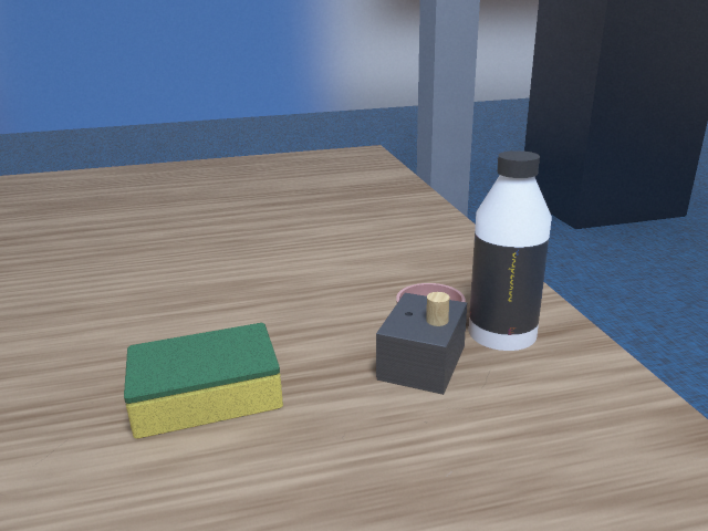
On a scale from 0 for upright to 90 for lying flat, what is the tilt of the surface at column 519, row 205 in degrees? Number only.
27
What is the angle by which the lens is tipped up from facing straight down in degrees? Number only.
65
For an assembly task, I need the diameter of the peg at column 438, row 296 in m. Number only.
0.017
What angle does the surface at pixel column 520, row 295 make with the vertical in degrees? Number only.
0
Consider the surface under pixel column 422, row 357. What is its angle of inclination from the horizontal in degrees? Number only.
90
